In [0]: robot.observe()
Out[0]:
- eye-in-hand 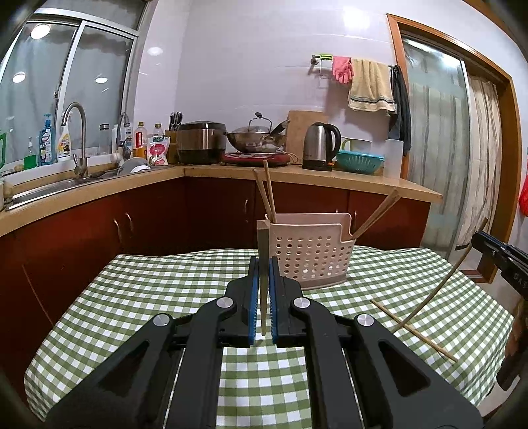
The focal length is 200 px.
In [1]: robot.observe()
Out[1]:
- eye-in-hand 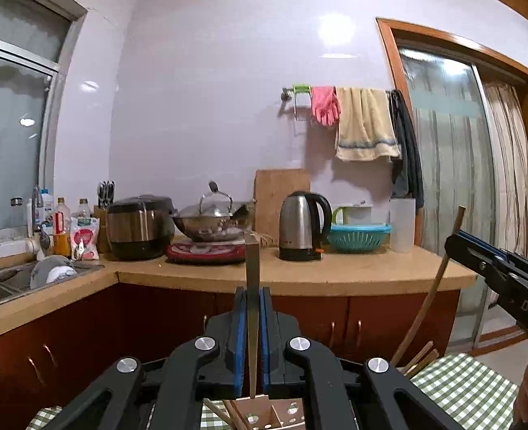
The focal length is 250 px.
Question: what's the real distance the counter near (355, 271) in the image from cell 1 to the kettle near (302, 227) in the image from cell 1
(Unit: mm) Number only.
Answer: 236

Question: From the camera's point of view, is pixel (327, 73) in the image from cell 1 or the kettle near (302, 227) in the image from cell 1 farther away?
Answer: pixel (327, 73) in the image from cell 1

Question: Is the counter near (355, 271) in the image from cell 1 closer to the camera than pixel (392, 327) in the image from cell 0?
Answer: no

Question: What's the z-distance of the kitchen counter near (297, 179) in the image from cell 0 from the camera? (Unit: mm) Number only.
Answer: 741

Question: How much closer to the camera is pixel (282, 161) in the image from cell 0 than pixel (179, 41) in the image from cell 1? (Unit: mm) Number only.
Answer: 281

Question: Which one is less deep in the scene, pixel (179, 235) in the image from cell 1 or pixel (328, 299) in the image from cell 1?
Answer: pixel (328, 299) in the image from cell 1

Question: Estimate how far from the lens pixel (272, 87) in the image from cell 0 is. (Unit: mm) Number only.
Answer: 1185

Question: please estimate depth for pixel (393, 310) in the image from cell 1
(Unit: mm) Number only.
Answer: 583

